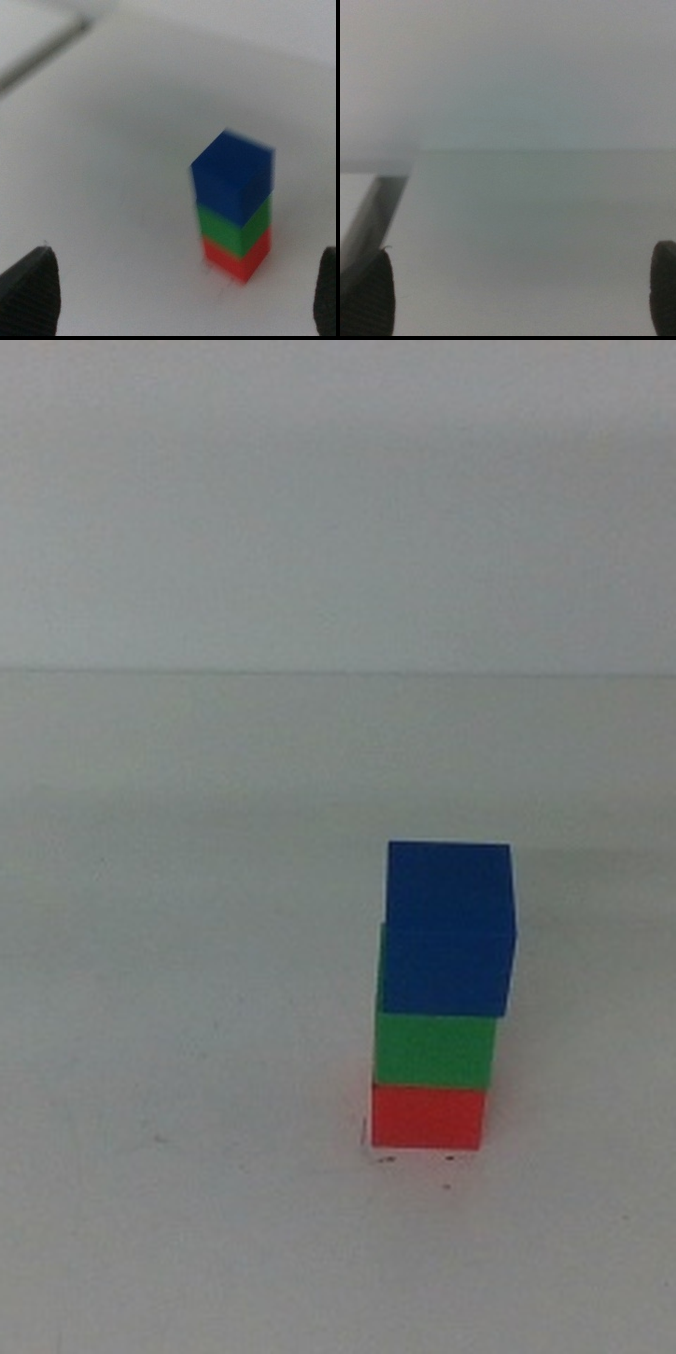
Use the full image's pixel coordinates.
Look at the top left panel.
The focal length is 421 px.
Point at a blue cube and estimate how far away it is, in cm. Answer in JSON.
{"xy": [233, 175], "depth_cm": 33.0}
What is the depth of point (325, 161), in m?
0.517
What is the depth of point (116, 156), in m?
0.572
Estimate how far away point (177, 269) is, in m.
0.445
